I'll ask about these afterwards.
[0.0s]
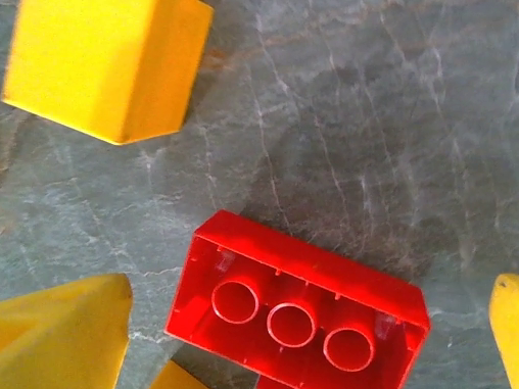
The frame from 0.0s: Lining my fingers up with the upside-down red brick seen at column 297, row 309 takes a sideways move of 0.4 cm left.
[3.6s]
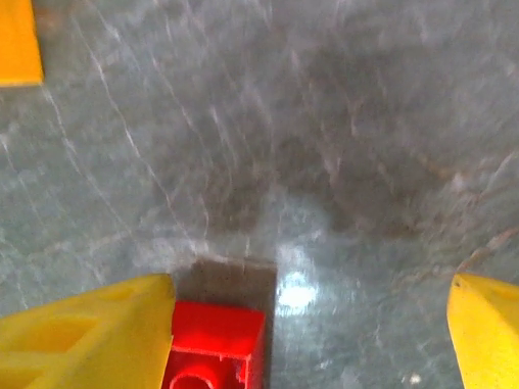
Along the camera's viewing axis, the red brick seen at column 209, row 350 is 10.5 cm out.
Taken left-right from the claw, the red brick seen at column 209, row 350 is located 2.7 cm left.
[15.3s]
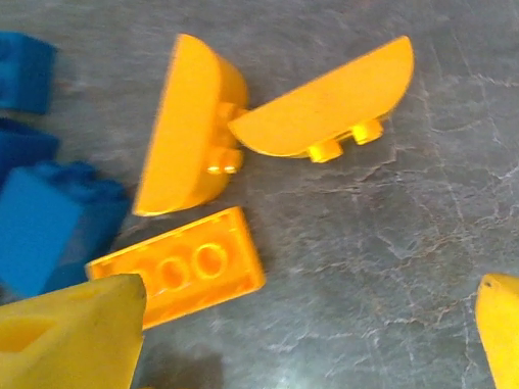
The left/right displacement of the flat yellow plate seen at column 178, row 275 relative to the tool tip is 5.1 cm left.
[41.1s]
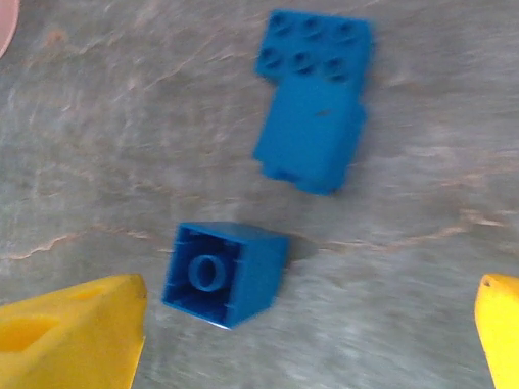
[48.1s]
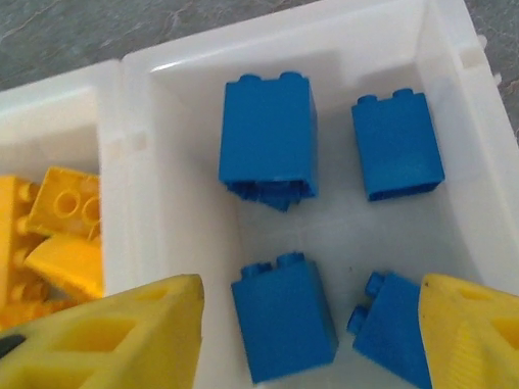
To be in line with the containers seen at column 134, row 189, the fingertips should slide 5.7 cm left.
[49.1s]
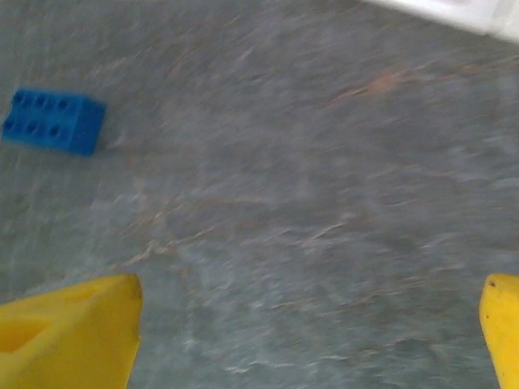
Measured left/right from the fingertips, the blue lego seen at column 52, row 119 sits 14.8 cm left.
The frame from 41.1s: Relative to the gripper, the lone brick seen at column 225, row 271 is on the left.
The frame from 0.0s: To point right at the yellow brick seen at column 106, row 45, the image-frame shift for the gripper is up.
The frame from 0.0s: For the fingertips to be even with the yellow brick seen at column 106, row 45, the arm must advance 2.1 cm.
